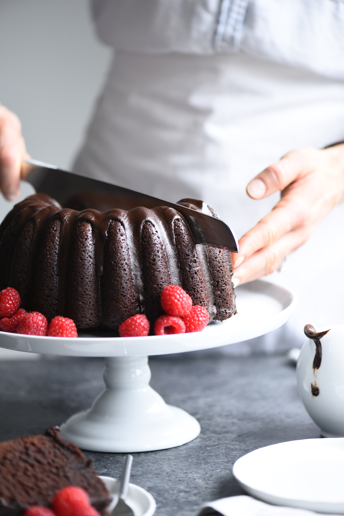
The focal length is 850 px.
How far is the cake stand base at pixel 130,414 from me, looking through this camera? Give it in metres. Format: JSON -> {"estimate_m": 0.699}
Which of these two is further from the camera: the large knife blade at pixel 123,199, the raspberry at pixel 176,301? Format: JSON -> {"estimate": "large knife blade"}
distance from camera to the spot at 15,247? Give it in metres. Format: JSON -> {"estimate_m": 0.732}
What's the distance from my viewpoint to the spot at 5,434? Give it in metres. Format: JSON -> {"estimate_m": 0.702}
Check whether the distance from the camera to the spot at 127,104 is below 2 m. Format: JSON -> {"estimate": true}
